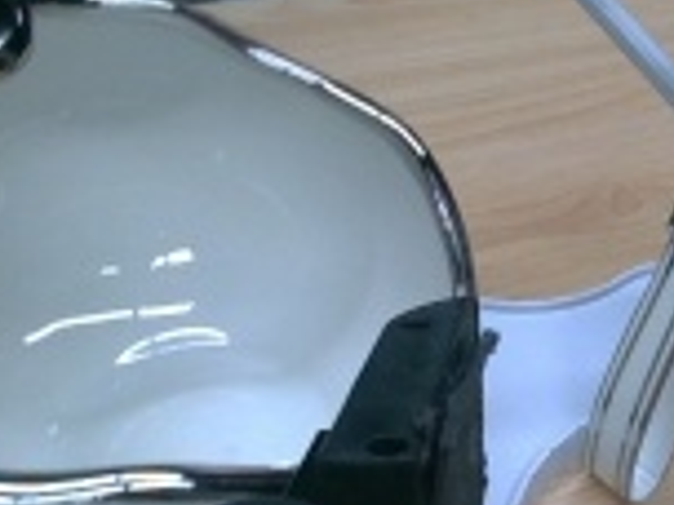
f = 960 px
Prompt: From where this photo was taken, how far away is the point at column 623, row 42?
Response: 224mm

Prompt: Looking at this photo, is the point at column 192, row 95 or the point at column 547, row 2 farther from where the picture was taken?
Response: the point at column 547, row 2

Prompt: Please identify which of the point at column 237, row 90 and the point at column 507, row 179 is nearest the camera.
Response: the point at column 237, row 90

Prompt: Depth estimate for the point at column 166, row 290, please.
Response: 249mm

